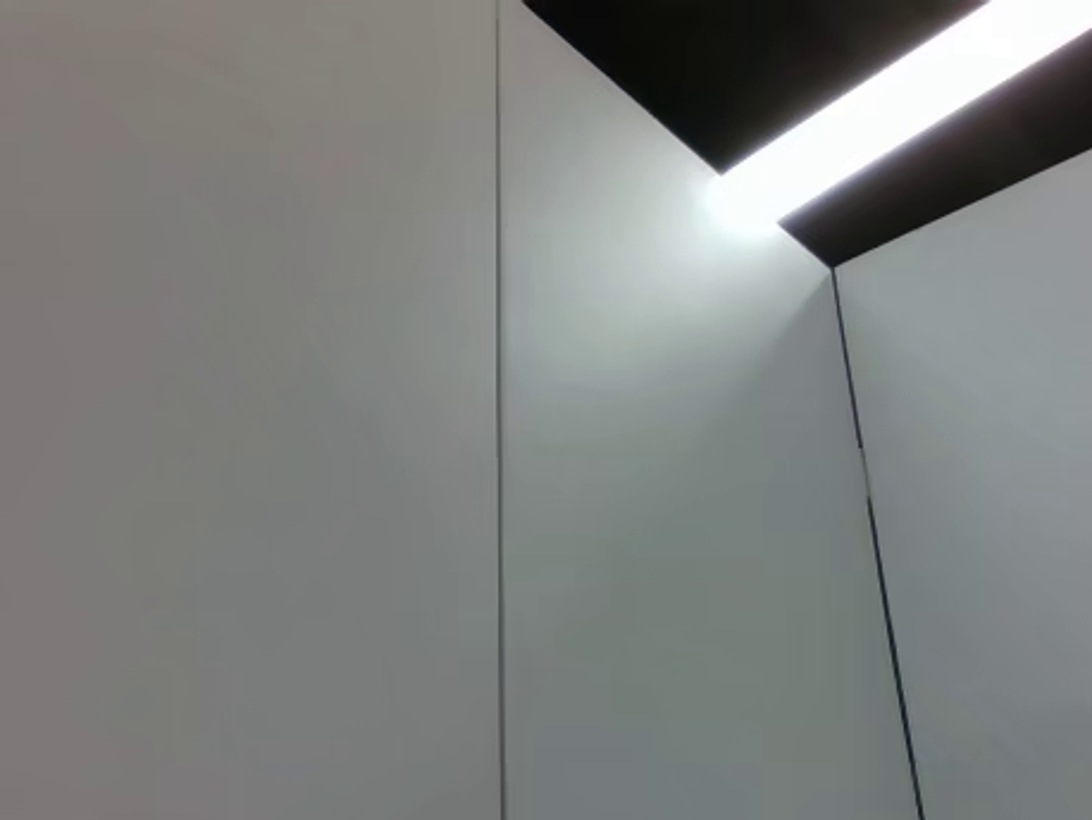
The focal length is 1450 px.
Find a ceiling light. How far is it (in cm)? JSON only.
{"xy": [911, 96], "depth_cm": 280.1}
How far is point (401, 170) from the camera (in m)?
0.792
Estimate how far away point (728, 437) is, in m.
0.992
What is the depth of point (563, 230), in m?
0.905
